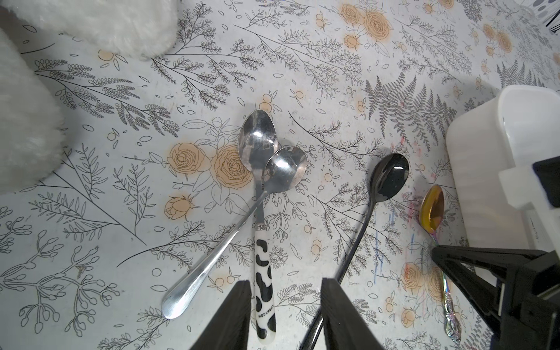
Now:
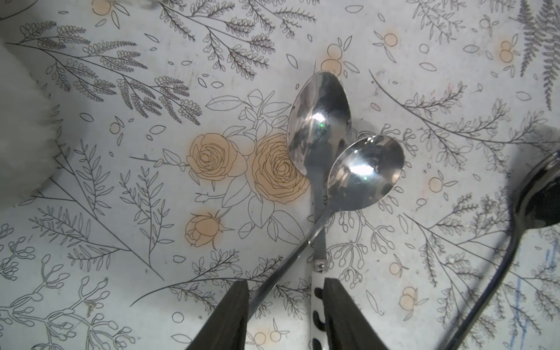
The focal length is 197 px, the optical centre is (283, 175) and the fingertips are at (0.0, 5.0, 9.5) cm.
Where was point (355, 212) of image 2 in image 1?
[282, 194]
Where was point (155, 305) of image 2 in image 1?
[137, 264]
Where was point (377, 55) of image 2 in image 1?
[292, 102]
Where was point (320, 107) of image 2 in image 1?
[258, 130]
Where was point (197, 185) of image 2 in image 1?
[174, 177]
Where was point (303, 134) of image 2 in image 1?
[248, 145]
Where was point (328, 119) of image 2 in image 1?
[263, 136]
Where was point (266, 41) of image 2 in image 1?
[224, 88]
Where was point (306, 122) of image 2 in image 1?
[249, 136]
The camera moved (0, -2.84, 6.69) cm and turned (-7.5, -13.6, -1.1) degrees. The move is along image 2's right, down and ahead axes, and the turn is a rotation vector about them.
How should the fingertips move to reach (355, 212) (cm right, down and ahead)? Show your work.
In image 1: (282, 194)
Lens distortion: small
Without the rotation = (282, 194) rotated by (7.5, 13.6, 1.1) degrees = (329, 169)
Shift in y = 169 - 212 = -43 px
Pixels from centre = 169 - 175 = -6 px
Depth = (focal length × move down - pixels from centre × move ahead) / shift = (197 × (-2.84) - (-6) × 6.69) / (-43) = (-559.48 - (-40.14)) / (-43) = -519.34 / (-43) = 12.1 cm
Right of the camera ≈ 4.4 cm
Down from the camera ≈ 2.1 cm
Offset = (right, down, depth) - fingertips = (4.4, 2.1, 12.1) - (0.0, 5.0, 9.5) = (4.4, -2.9, 2.6) cm
Between the fingers? no
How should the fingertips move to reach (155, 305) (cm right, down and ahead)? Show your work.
In image 1: (137, 264)
Lens distortion: small
Without the rotation = (137, 264) rotated by (7.5, 13.6, 1.1) degrees = (203, 224)
Shift in y = 224 - 305 = -81 px
Pixels from centre = 224 - 175 = 49 px
Depth = (focal length × move down - pixels from centre × move ahead) / shift = (197 × (-2.84) - 49 × 6.69) / (-81) = (-559.48 - 327.81) / (-81) = -887.29 / (-81) = 11.0 cm
Right of the camera ≈ -7.2 cm
Down from the camera ≈ 6.8 cm
Offset = (right, down, depth) - fingertips = (-7.2, 6.8, 11.0) - (0.0, 5.0, 9.5) = (-7.2, 1.8, 1.5) cm
Between the fingers? no
